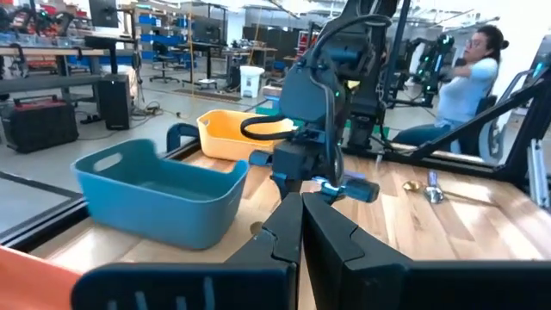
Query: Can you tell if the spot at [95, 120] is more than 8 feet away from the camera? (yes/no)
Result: yes
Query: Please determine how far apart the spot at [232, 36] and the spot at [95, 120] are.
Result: The distance is about 9.2 feet.
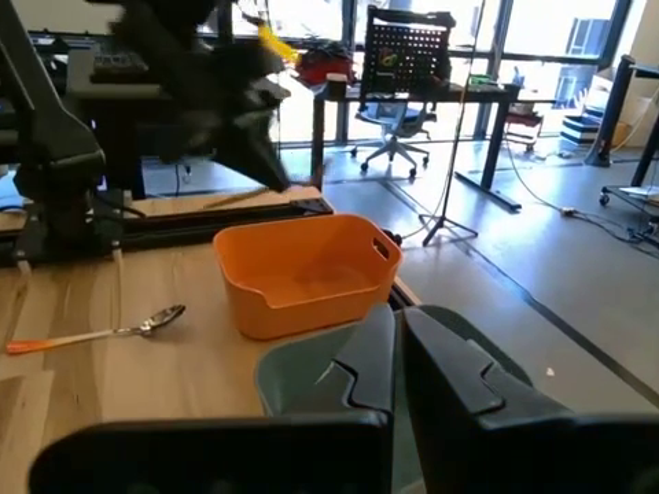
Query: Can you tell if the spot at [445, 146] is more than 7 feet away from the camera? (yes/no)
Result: yes
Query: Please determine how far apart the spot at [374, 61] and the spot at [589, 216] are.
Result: The distance is about 6.3 feet.
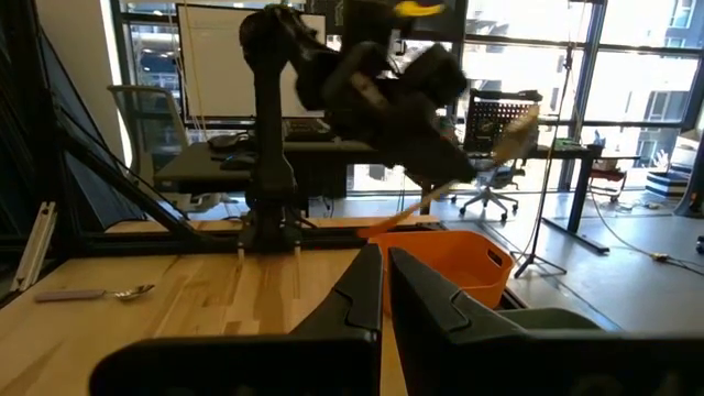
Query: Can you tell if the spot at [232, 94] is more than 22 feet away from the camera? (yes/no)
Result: no
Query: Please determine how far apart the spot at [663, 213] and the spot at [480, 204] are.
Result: The distance is about 6.3 feet.
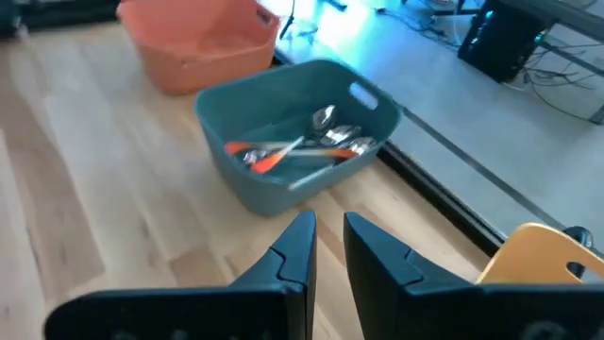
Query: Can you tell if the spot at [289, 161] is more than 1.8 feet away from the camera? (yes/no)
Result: no
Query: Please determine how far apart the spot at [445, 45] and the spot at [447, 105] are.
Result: The distance is about 3.2 feet.
